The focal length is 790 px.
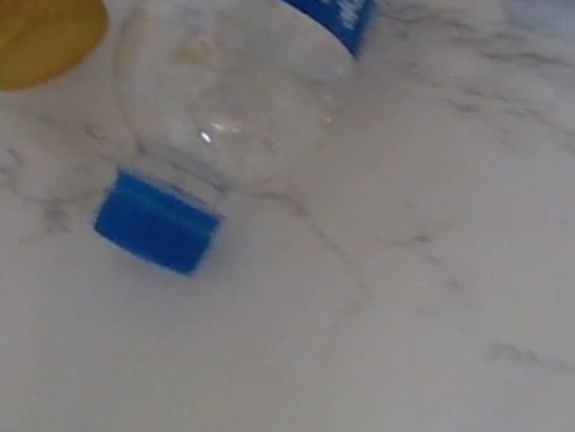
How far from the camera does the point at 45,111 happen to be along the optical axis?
0.776 ft

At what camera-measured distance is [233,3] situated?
19.4cm

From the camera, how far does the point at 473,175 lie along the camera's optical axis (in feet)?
0.780

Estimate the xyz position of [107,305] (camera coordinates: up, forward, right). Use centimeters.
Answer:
(-2.4, 22.4, -5.0)

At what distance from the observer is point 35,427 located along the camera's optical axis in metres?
0.216

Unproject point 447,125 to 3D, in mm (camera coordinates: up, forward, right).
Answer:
(28, 241, 50)

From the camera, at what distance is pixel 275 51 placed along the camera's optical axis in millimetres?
198

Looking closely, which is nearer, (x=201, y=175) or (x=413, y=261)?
(x=201, y=175)

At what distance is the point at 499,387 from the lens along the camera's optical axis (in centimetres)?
22.3

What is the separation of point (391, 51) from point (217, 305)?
9.6 cm

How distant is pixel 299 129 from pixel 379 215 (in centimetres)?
3.9

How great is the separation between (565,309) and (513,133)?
0.056 meters

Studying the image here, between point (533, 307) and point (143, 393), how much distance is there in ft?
0.374

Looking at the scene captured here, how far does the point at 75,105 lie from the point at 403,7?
0.353 ft

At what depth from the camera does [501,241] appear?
0.233 metres

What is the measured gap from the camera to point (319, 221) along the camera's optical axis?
0.762ft

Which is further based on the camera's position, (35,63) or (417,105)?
(417,105)

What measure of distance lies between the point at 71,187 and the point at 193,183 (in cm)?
4.4

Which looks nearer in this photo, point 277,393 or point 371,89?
point 277,393

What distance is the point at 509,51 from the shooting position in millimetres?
248

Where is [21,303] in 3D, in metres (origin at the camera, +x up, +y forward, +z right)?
(-0.024, 0.223, -0.073)
